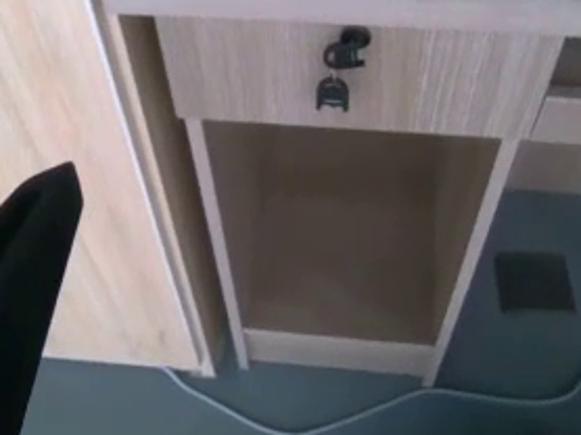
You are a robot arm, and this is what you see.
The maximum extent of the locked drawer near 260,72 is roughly 0.287 m.
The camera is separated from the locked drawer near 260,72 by 0.531 m.
